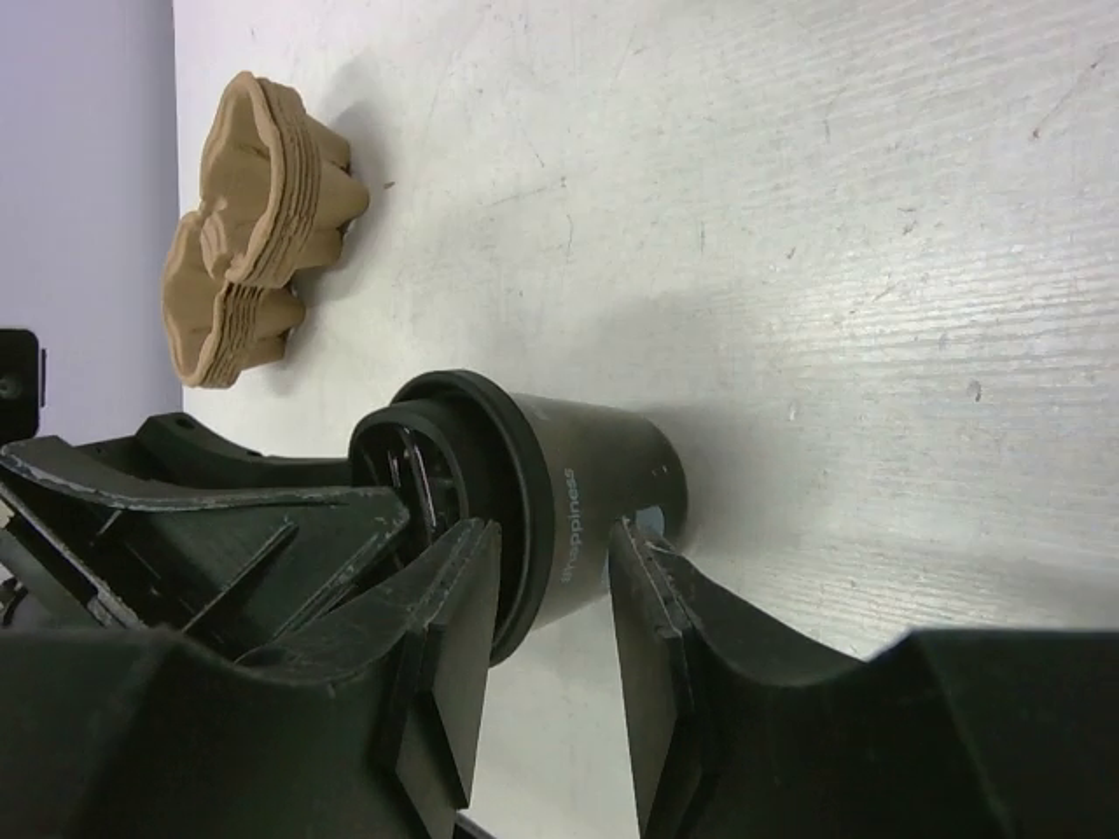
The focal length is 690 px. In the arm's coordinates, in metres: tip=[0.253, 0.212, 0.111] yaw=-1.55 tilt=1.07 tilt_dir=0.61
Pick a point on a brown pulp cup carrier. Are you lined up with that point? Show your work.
Brown pulp cup carrier: at (277, 191)
Going straight down, the gripper lands at: (787, 463)
Gap right in the image ≈ -0.255 m
Gap up in the image ≈ 0.127 m
Image right, in the arm's axes = (cos(yaw), sin(yaw)) = (cos(-1.55), sin(-1.55)) = (0.021, -1.000)
Image up, in the arm's axes = (-sin(yaw), cos(yaw)) = (1.000, 0.021)
Move = gap right · image right + gap up · image up = -0.255 · (0.021, -1.000) + 0.127 · (1.000, 0.021) = (0.122, 0.258) m
New position = tip + move = (0.253, 0.212) + (0.122, 0.258) = (0.375, 0.470) m
Length of the move = √(0.122² + 0.258²) = 0.285 m
Lined up (within 0.02 m)? 0.285 ≥ 0.02, so no
